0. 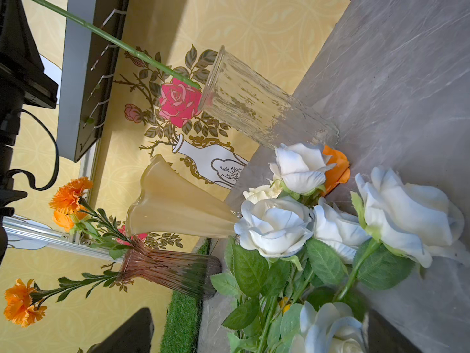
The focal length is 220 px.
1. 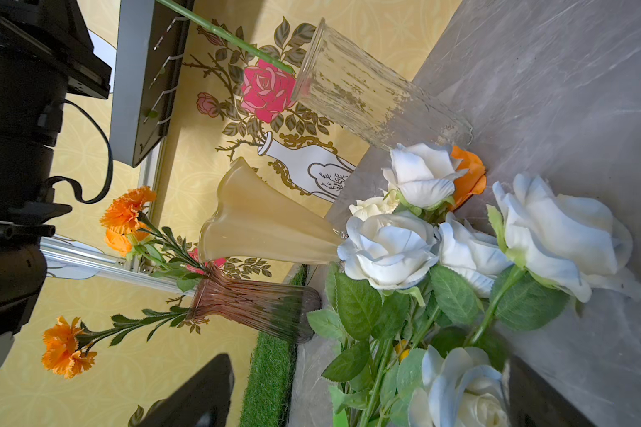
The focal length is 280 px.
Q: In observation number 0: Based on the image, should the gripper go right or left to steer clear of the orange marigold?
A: right
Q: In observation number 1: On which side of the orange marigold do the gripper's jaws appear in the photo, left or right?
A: right
